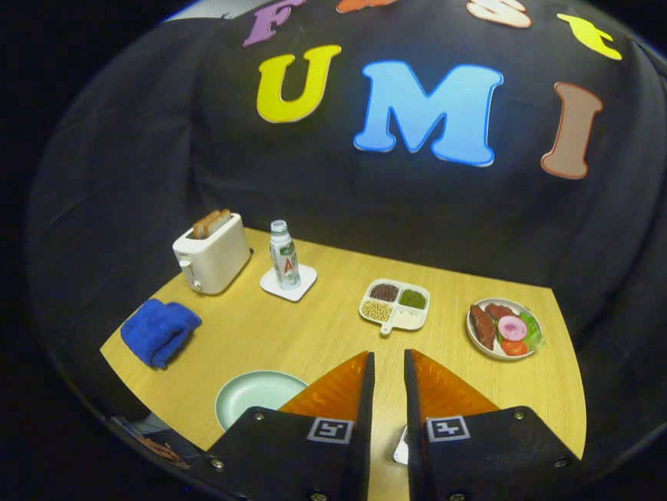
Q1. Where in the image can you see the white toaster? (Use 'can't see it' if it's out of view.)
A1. [212, 253]

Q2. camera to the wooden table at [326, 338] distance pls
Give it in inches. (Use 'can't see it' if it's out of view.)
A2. 19.2

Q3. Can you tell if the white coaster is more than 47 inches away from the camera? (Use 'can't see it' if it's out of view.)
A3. nope

